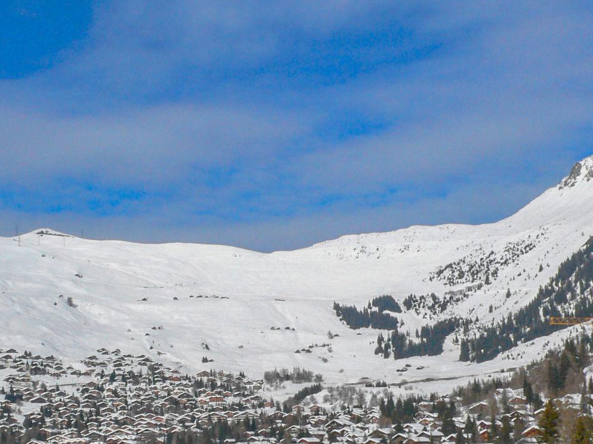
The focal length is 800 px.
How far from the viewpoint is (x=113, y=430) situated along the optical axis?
251ft

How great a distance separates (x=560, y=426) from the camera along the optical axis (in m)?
49.8

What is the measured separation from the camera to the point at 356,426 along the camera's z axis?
253 ft

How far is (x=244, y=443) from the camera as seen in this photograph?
66.8 m

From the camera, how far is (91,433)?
237 ft

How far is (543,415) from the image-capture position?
32.8m

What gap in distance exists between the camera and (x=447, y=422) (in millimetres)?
71941

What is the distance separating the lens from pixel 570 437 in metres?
36.2

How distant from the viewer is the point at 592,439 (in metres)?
25.8

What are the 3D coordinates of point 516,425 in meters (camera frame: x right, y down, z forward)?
(16.48, 15.78, 63.74)

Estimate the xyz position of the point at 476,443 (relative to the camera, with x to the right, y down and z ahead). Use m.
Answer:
(12.35, 15.67, 57.76)
